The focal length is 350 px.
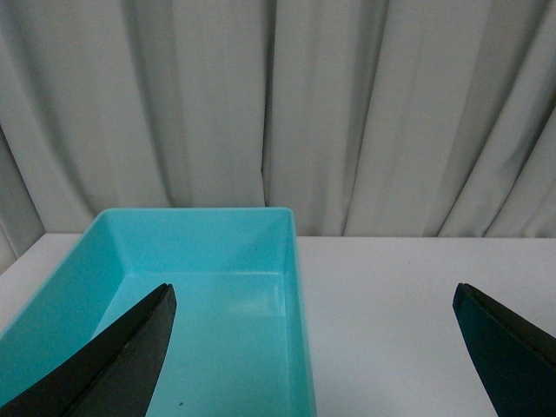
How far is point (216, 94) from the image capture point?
1.395 ft

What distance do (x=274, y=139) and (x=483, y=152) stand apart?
0.292 meters

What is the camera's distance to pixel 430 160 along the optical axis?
0.481 m

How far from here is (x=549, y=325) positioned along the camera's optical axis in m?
0.423

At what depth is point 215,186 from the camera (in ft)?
1.654

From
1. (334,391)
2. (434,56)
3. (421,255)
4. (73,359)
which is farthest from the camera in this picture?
(421,255)

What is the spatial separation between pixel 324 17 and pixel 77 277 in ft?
1.295

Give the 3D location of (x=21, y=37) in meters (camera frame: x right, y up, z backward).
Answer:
(-0.301, 0.206, -0.404)

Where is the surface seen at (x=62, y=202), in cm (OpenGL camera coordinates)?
(-33.6, 1.7, -53.6)

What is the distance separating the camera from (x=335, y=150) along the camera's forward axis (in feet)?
1.557

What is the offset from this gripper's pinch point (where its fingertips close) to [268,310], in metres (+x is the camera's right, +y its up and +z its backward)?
(-0.020, -0.098, -0.327)

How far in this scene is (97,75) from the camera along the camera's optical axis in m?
0.414

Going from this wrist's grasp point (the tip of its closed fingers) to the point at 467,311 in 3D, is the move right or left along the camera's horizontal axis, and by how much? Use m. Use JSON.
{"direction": "right", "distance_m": 0.043}

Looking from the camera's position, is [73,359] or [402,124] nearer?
[73,359]

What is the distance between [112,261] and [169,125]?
19.5 centimetres

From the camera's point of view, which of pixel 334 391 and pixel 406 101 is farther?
pixel 406 101

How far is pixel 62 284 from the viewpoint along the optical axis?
0.348 metres

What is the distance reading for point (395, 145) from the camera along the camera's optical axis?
46.5 cm

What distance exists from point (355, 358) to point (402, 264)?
7.44 inches

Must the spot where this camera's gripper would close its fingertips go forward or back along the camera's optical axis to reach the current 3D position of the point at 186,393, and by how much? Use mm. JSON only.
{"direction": "forward", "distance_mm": 233}

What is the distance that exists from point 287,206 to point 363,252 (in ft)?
0.453

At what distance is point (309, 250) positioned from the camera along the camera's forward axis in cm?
53.7

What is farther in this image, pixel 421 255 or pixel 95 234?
pixel 421 255

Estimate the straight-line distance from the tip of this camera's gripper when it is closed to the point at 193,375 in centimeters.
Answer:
30.3

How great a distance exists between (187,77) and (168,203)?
0.193m

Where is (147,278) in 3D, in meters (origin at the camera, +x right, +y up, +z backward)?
(-0.180, -0.089, -0.477)

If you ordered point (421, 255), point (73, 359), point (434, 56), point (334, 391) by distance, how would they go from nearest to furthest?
point (73, 359)
point (334, 391)
point (434, 56)
point (421, 255)
